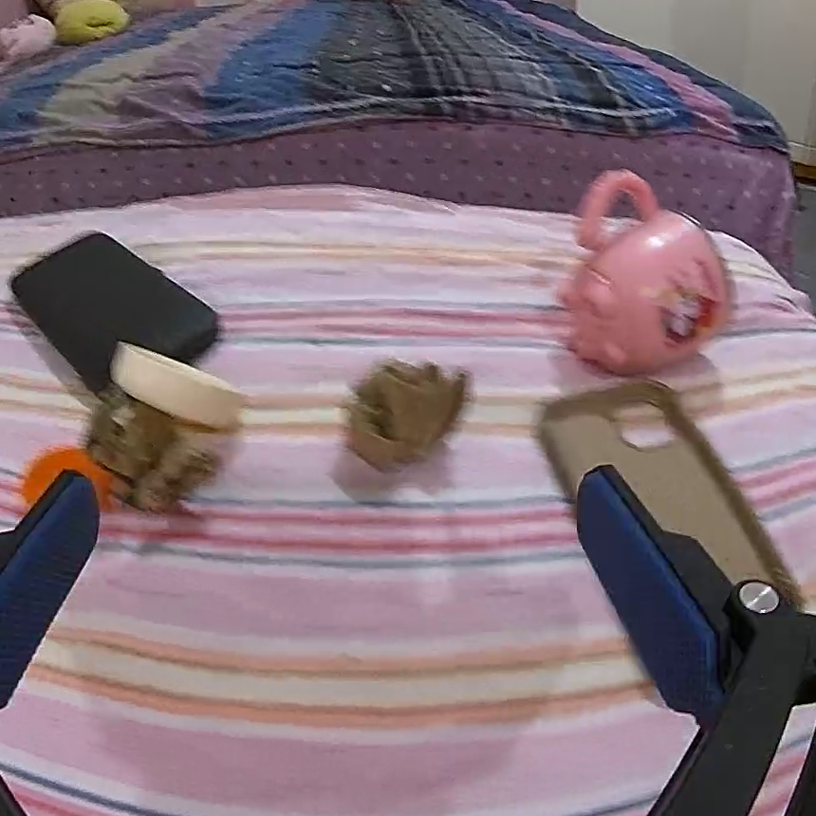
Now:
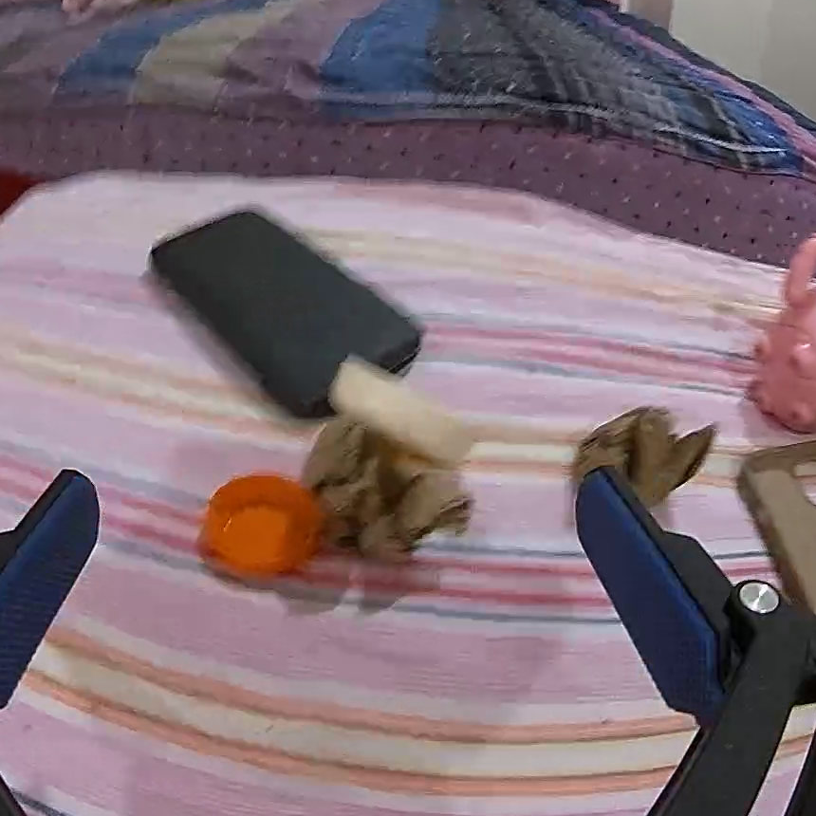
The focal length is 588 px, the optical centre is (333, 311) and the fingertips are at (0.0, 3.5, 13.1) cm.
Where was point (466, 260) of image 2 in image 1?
[282, 252]
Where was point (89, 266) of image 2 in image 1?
out of view
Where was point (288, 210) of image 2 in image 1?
[133, 229]
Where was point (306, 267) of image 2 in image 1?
[133, 276]
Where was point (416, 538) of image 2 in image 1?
[177, 491]
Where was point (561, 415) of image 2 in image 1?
[343, 380]
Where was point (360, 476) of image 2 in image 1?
[129, 441]
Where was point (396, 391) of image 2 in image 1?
[162, 369]
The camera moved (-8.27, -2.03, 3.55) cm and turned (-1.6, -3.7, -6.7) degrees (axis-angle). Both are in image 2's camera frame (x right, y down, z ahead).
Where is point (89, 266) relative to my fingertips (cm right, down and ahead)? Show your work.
Match in image 1: out of view, so can't triangulate
Estimated depth ≈ 33.8 cm
Right of the camera ≈ -14.9 cm
Down from the camera ≈ -2.8 cm
Offset = (right, down, depth) − fingertips = (-14.9, -2.8, 33.8) − (0.0, 3.5, 13.1) = (-14.9, -6.3, 20.7) cm
Would closing now pinch that exact spot? no
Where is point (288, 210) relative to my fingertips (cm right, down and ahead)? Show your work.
Match in image 1: (133, 229)
Lens distortion: too large to triangulate
Estimated depth ≈ 37.9 cm
Right of the camera = (x − centre x) × depth / focal length = (288 − 333) × 37.9 / 588 = -2.9 cm
Down from the camera = (y − centre y) × depth / focal length = (210 − 311) × 37.9 / 588 = -6.5 cm
Offset = (right, down, depth) − fingertips = (-2.9, -6.5, 37.9) − (0.0, 3.5, 13.1) = (-2.9, -10.0, 24.8) cm
Would closing now pinch that exact spot? no
